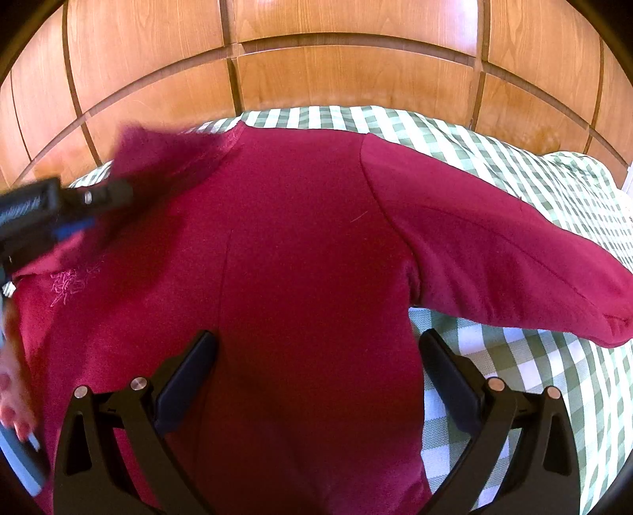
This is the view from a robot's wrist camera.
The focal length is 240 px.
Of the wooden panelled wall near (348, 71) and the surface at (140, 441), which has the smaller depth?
The surface at (140, 441).
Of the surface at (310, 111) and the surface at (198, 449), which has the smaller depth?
The surface at (198, 449).
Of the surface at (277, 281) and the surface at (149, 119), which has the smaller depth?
The surface at (277, 281).
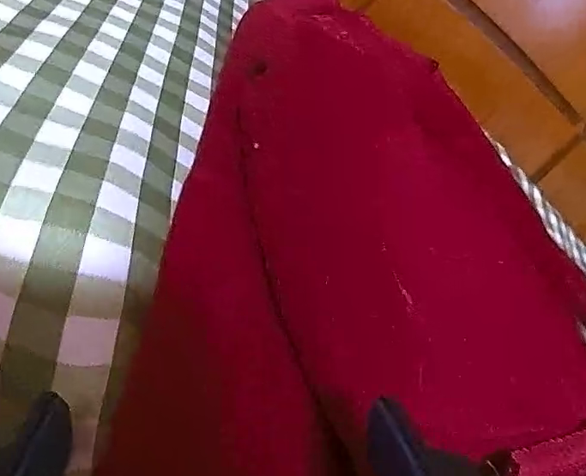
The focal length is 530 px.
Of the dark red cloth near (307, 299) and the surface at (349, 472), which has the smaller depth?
The surface at (349, 472).
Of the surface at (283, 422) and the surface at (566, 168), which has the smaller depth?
The surface at (283, 422).
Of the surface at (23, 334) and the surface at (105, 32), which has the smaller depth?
The surface at (23, 334).
